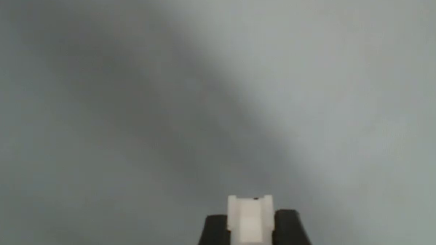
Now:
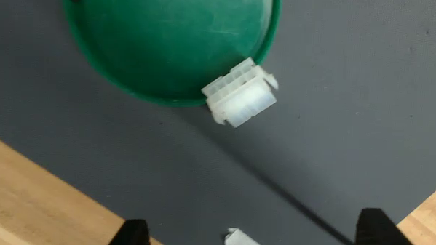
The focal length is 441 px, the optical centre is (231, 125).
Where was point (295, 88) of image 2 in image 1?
out of view
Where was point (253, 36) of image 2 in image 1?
out of view
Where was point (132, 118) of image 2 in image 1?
out of view
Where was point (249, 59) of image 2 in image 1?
out of view
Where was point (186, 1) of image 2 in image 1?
out of view
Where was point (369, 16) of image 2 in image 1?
out of view
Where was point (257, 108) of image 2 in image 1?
out of view
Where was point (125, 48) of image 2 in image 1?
out of view
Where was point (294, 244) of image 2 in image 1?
out of view
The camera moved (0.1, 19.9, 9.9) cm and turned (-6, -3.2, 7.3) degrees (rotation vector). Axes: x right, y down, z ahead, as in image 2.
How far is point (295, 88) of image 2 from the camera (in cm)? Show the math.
In image 1: out of view, so can't triangulate
Depth ≈ 20.1 cm
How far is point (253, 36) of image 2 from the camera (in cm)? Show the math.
In image 1: out of view, so can't triangulate
Depth ≈ 18.7 cm
